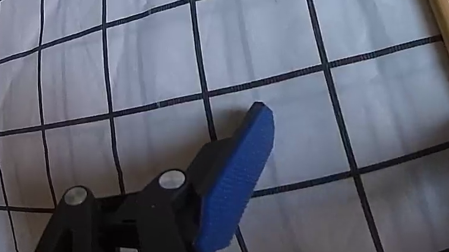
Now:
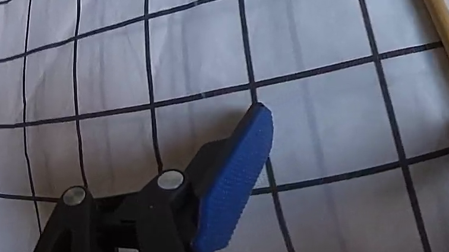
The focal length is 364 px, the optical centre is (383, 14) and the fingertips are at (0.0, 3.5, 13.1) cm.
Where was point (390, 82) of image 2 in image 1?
[340, 91]
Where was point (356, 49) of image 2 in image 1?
[305, 58]
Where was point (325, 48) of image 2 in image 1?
[276, 57]
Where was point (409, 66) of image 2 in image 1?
[359, 74]
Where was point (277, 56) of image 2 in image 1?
[228, 65]
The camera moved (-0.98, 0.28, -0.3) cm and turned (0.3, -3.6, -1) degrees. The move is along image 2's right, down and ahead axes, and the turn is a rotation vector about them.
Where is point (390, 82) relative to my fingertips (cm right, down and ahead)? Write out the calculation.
Match in image 1: (340, 91)
Lens distortion: small
Without the rotation = (340, 91) rotated by (-0.3, 3.6, 1) degrees = (362, 92)
Parallax in x = 362 − 390 = -28 px
Pixels from centre = 362 − 383 = -21 px
Depth = (focal length × move right − pixels from centre × move ahead) ÷ parallax = (364 × (-0.98) − (-21) × (-0.3)) ÷ (-28) = (-356.72 − 6.3) ÷ (-28) = -363.02 ÷ (-28) = 13.0 cm
Right of the camera = (x − centre x) × depth ÷ focal length = (390 − 383) × 13.0 ÷ 364 = 0.2 cm
Down from the camera = (y − centre y) × depth ÷ focal length = (82 − 14) × 13.0 ÷ 364 = 2.4 cm
Offset = (right, down, depth) − fingertips = (0.2, 2.4, 13.0) − (0.0, 3.5, 13.1) = (0.2, -1.1, -0.1) cm
Between the fingers? yes
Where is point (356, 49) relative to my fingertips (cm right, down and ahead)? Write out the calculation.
Match in image 1: (305, 58)
Lens distortion: small
Without the rotation = (305, 58) rotated by (-0.3, 3.6, 1) degrees = (328, 58)
Parallax in x = 328 − 356 = -28 px
Pixels from centre = 328 − 383 = -55 px
Depth = (focal length × move right − pixels from centre × move ahead) ÷ parallax = (364 × (-0.98) − (-55) × (-0.3)) ÷ (-28) = (-356.72 − 16.5) ÷ (-28) = -373.22 ÷ (-28) = 13.3 cm
Right of the camera = (x − centre x) × depth ÷ focal length = (356 − 383) × 13.3 ÷ 364 = -1.0 cm
Down from the camera = (y − centre y) × depth ÷ focal length = (49 − 14) × 13.3 ÷ 364 = 1.3 cm
Offset = (right, down, depth) − fingertips = (-1.0, 1.3, 13.3) − (0.0, 3.5, 13.1) = (-1.0, -2.2, 0.2) cm
Between the fingers? no
